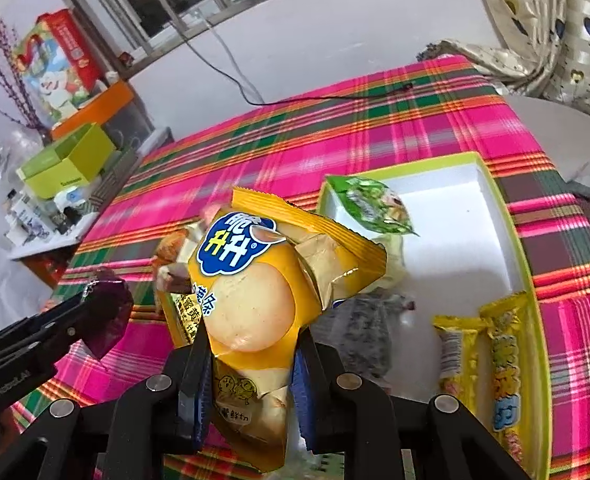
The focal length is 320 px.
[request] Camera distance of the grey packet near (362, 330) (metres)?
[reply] 0.179 metres.
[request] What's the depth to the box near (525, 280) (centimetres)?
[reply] 16.5 centimetres.
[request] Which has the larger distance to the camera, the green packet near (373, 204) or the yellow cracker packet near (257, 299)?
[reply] The green packet.
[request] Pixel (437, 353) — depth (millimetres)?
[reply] 189 millimetres.
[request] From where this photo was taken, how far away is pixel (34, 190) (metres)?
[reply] 0.698 metres.
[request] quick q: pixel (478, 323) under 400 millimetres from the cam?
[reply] Yes.
